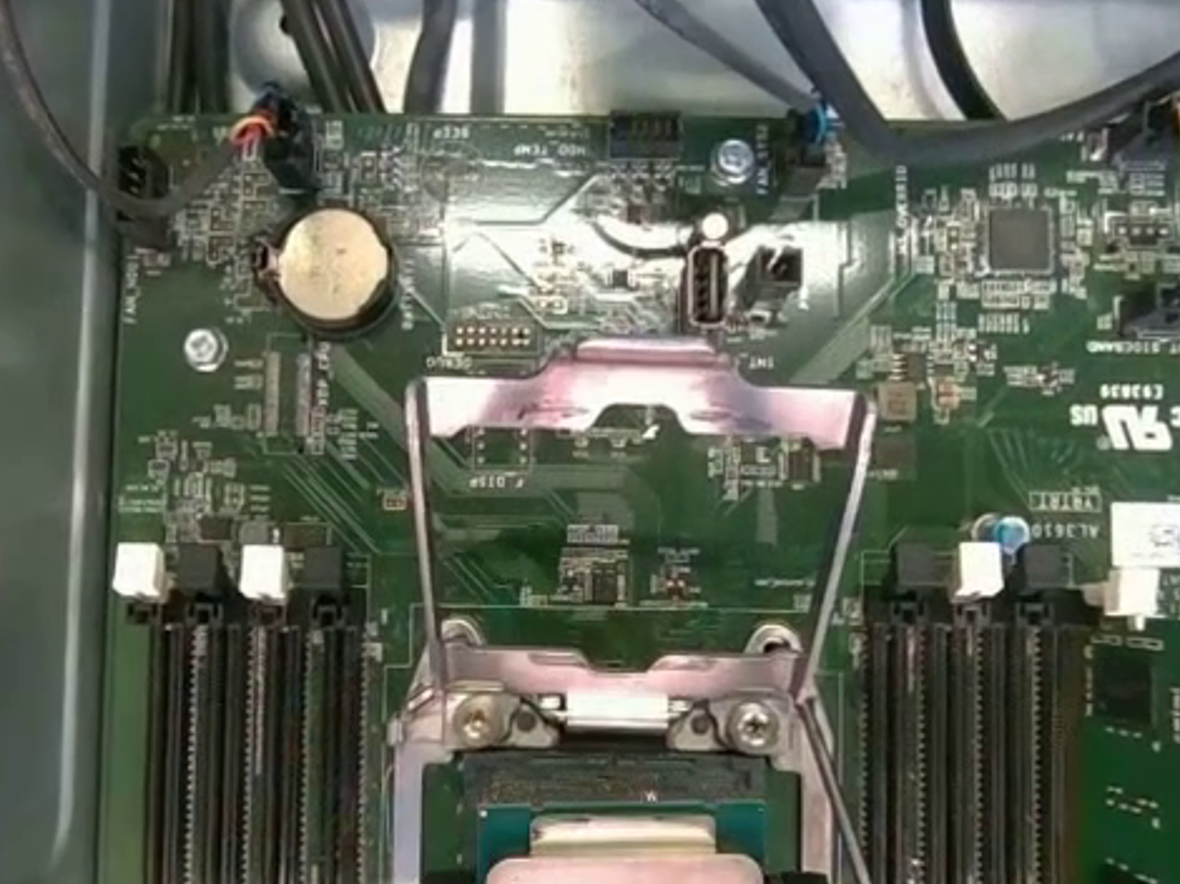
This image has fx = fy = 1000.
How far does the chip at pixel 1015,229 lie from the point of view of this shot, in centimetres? Its depth is about 17.8 centimetres.
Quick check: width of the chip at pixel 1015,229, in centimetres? Just about 1.1 centimetres.
